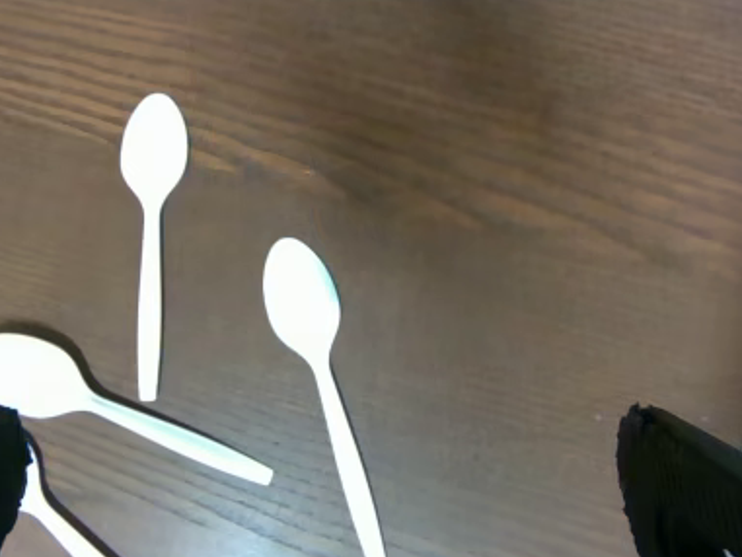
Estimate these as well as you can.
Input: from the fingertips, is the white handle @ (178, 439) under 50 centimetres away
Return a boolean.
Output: true
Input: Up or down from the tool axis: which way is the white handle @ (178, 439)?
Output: down
